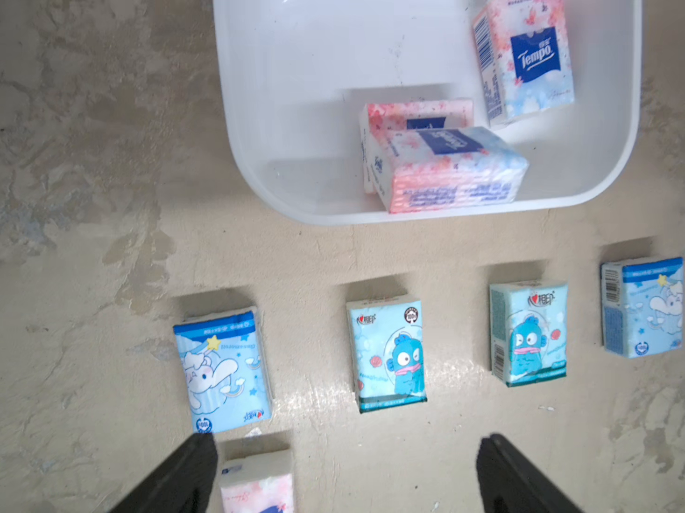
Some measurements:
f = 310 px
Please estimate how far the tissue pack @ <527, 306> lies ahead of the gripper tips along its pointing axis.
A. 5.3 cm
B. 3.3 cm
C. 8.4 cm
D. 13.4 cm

D

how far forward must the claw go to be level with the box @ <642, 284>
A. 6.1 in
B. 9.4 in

A

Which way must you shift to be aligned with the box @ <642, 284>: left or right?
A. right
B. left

A

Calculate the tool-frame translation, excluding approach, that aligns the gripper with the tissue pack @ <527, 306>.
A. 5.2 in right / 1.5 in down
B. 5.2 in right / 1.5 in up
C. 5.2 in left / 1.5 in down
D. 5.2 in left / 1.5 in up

A

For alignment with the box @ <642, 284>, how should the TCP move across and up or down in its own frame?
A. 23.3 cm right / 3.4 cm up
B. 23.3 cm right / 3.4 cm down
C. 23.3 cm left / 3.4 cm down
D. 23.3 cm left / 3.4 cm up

B

